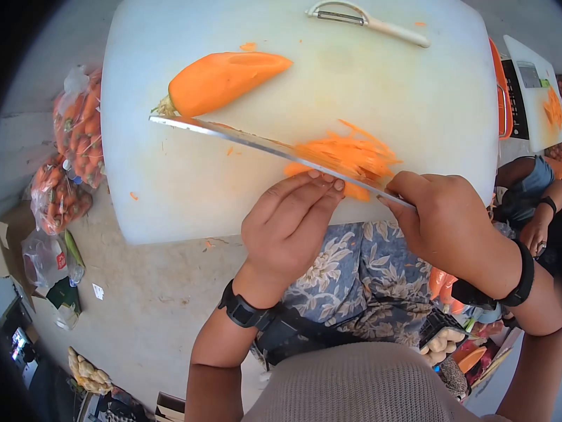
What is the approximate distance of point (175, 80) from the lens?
13.9 cm

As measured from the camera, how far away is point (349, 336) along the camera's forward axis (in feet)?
0.932

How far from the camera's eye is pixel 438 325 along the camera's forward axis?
63.5 centimetres

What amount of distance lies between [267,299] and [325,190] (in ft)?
0.448

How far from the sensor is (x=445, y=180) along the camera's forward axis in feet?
0.412

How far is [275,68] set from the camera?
16.3cm

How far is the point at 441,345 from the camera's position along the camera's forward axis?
60.7 centimetres

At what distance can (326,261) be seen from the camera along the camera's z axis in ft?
0.869

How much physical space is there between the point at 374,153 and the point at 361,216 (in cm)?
8.6

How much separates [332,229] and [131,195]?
24.8 centimetres

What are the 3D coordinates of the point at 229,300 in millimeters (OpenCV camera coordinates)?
(-63, 103, 233)

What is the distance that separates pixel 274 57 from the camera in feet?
0.533

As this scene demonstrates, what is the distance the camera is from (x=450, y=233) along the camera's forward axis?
4.60 inches

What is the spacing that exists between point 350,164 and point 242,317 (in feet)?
0.679

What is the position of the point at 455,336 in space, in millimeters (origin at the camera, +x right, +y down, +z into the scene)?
(812, 596, 640)

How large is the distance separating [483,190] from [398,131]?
0.620ft

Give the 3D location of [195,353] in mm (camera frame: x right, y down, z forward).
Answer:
(-134, 203, 248)
